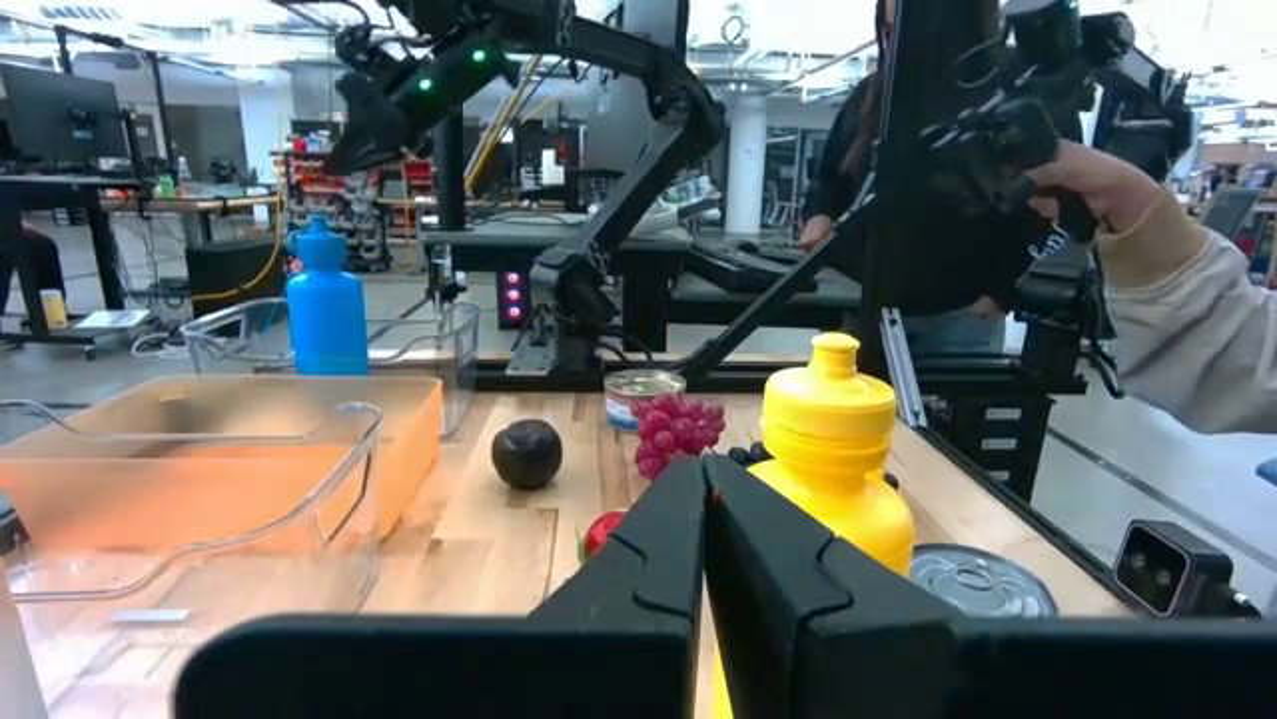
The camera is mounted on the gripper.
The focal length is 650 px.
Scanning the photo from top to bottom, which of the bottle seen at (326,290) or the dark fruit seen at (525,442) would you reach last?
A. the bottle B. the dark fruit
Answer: B
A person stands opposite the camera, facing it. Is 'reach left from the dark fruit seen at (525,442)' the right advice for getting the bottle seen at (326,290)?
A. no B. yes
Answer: A
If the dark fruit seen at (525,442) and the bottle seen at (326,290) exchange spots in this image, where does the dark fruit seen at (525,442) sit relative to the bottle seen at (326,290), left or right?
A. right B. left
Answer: B
